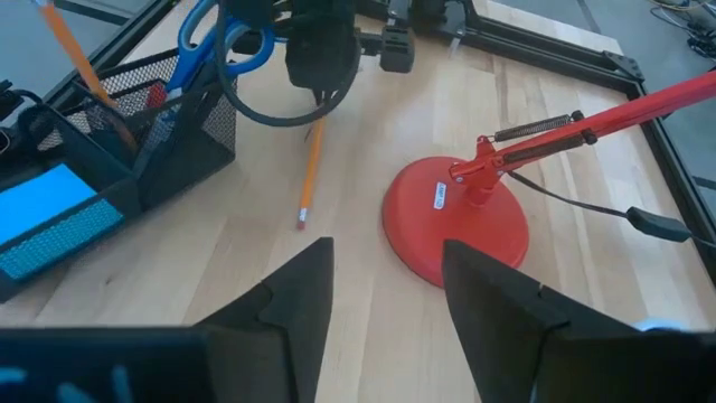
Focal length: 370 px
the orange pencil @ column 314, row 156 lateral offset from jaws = left: 2.2 in
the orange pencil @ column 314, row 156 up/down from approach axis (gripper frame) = down: 1.3 in
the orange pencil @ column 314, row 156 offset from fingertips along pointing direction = 11.2 in
